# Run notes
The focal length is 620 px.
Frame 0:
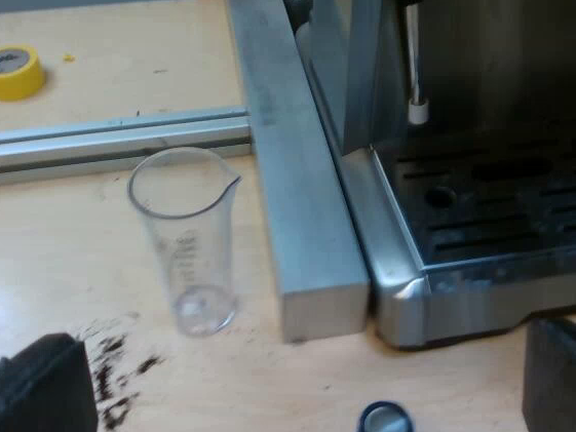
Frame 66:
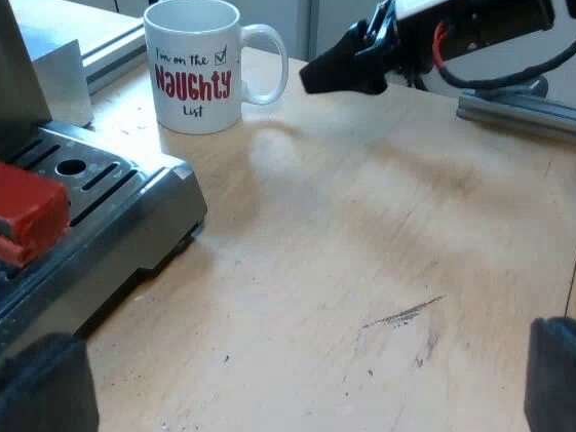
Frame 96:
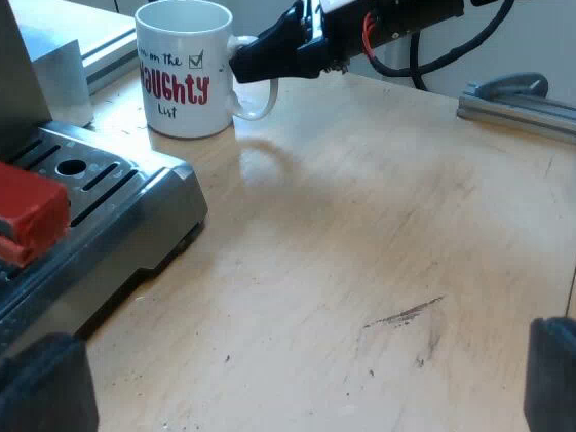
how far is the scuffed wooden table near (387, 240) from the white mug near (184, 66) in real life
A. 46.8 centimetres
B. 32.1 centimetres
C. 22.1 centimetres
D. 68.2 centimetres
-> C
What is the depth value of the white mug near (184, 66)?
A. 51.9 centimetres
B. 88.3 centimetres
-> A
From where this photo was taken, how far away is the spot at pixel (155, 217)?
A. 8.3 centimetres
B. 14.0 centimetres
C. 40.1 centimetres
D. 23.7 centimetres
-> C
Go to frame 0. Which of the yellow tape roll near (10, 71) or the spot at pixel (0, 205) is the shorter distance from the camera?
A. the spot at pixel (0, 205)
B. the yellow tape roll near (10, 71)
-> A
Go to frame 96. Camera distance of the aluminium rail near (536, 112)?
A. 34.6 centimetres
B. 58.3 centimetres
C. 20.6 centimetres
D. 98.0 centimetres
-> B
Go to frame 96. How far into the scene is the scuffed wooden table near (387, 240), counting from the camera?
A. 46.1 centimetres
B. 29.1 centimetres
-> A
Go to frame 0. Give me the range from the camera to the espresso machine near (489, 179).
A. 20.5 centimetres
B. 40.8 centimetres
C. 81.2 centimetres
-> B
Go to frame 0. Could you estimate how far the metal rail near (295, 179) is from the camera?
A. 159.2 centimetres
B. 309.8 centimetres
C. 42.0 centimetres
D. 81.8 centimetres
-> C
